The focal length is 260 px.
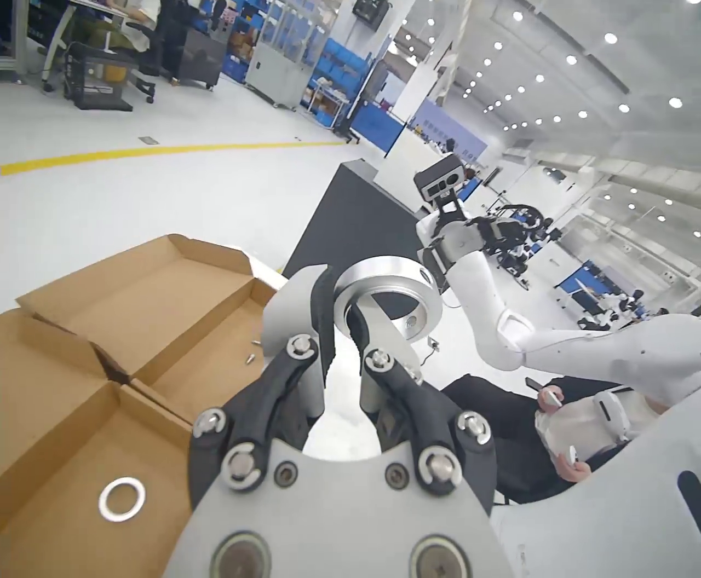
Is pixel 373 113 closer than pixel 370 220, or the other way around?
pixel 370 220

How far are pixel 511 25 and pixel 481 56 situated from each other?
3.707 ft

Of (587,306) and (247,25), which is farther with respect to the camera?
(587,306)

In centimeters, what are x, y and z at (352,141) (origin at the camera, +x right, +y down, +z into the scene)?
(27.1, -357.9, 611.9)

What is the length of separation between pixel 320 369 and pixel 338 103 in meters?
6.84

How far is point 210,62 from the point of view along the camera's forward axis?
358.3 cm

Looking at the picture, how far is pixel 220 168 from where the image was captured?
8.270ft

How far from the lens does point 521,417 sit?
44.34 inches

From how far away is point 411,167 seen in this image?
1.11 metres

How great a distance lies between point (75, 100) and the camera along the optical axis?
1930 mm

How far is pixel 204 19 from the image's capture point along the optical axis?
3.37m

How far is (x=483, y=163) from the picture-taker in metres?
6.73

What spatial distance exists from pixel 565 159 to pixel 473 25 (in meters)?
3.79

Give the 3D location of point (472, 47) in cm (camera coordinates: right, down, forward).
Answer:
(313.4, -584.7, 581.7)

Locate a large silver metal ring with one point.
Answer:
(389, 297)

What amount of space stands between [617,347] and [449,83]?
8.48 m

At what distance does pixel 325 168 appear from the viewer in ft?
14.15

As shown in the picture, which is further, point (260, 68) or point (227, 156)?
point (260, 68)
